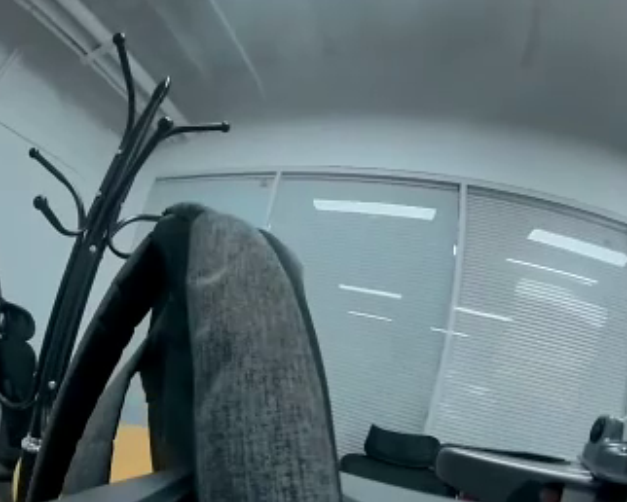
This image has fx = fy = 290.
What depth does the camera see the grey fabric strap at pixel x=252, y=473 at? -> Roughly 0.06 m from the viewpoint.
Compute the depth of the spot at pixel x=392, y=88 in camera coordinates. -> Estimated at 1.95 m.
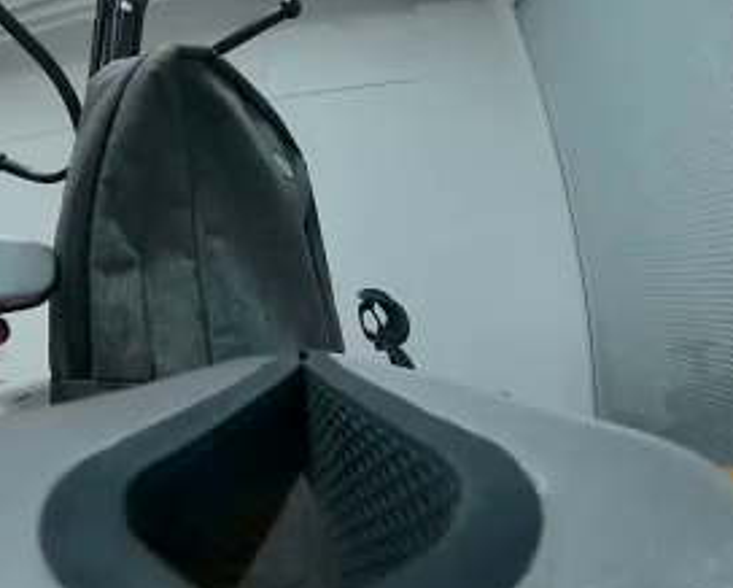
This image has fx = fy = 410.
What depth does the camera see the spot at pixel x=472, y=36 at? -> Roughly 1.72 m from the viewpoint.
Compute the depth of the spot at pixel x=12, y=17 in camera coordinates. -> Estimated at 0.21 m.
